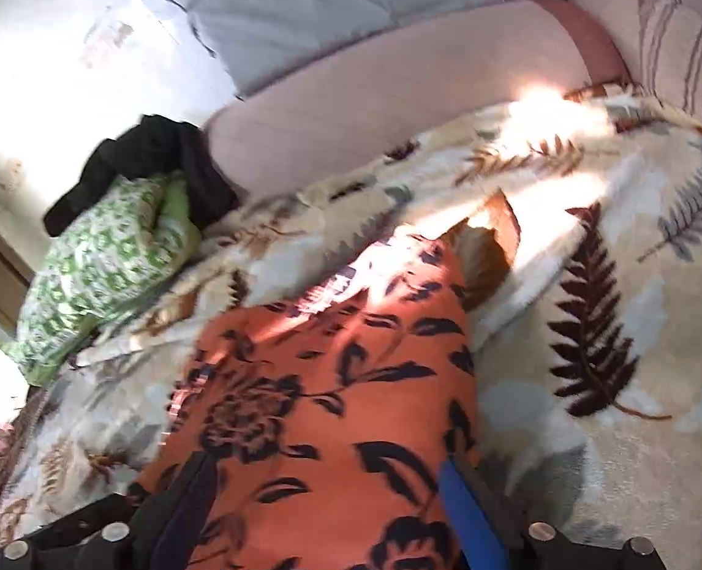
dist point (228,413) to point (41,275) (centimeters): 62.2
point (625,338) depth (from camera) (centimeters): 19.4
nearest to cam (point (370,530)|point (228,413)): point (370,530)
point (495,430) camera range (centimeters): 19.5
sensor-to-point (358,475) distance (centimeters): 16.0
camera depth of point (41,275) (centimeters): 55.4
measured distance point (625,338) to point (358,475) (centimeters): 18.7
lens-to-point (583,338) distance (centimeters): 21.3
